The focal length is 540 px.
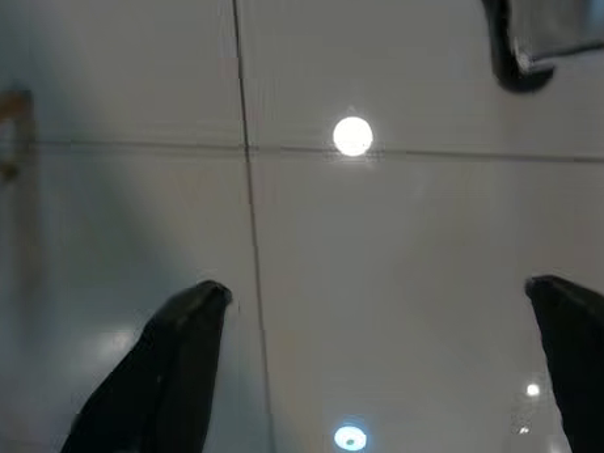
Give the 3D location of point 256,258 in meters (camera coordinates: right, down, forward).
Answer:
(-0.063, 0.044, 0.742)

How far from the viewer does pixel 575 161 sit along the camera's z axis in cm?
59.5

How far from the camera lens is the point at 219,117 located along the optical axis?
2.144 ft

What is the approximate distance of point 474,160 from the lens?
61.8cm

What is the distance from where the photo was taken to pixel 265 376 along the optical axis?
0.836 metres

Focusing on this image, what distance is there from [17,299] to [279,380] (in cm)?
43.6

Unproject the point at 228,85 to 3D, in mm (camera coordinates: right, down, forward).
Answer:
(-86, -166, 632)

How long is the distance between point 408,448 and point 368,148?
512 millimetres

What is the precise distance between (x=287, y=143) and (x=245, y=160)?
0.200 feet

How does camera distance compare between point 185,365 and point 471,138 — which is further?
point 471,138

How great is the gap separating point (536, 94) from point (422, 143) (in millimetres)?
133

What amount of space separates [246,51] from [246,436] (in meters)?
0.630

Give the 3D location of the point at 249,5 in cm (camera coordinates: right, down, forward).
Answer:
(-5.7, -24.2, 58.5)

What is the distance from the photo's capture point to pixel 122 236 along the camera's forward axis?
2.590 feet

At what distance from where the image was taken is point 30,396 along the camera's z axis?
944 millimetres

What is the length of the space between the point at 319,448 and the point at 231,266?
1.188 feet

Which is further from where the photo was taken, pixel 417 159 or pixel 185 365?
pixel 417 159

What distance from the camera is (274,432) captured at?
0.888 meters

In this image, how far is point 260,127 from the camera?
0.648 m

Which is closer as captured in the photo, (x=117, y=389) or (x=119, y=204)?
(x=117, y=389)

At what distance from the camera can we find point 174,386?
7.7 cm
